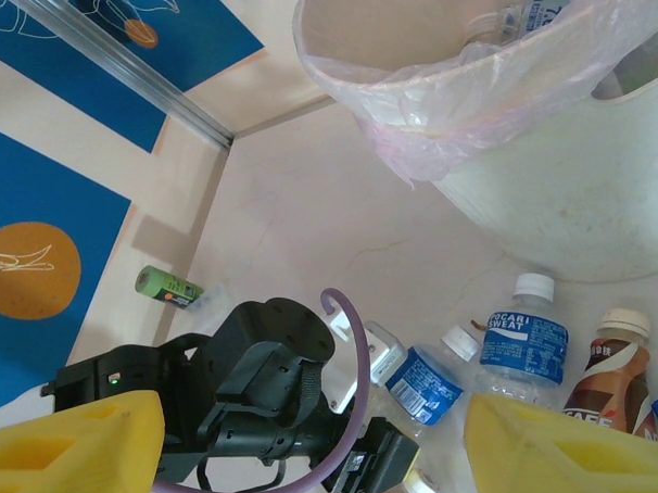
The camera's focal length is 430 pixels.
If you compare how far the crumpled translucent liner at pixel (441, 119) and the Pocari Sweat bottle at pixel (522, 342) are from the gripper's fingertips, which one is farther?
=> The Pocari Sweat bottle
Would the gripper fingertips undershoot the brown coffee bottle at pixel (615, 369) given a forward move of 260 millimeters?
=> No
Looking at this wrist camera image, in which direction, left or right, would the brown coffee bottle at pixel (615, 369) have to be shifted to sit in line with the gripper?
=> Left
